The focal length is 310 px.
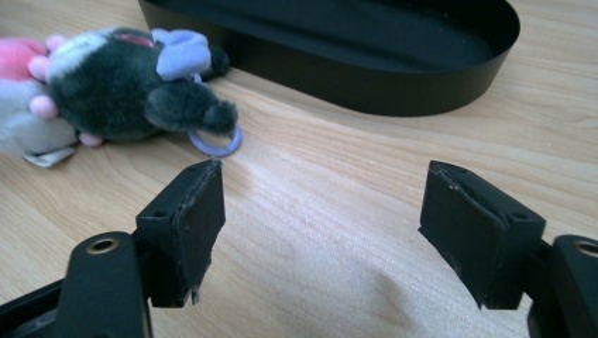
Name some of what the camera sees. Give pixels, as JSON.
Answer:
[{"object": "pale purple ring", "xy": [216, 144]}]

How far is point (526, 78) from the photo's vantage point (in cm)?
20.1

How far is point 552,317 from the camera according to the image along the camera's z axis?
5.9cm

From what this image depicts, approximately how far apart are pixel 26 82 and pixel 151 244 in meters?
0.12

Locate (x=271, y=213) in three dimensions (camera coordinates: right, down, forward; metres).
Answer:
(-0.012, 0.020, 0.138)

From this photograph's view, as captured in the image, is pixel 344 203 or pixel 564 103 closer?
pixel 344 203

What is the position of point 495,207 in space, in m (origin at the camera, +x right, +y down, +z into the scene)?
(0.044, 0.009, 0.068)

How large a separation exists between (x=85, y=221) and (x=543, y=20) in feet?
1.16

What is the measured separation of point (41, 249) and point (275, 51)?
5.95 inches

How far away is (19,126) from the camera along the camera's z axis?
13.6cm

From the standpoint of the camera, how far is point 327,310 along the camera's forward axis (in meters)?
0.11

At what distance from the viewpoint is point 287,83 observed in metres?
0.19

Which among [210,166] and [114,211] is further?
[114,211]

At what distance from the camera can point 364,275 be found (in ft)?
0.39

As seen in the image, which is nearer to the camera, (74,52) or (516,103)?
(74,52)

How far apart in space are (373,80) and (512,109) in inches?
3.56

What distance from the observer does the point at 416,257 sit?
4.86 inches

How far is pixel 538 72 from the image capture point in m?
0.20
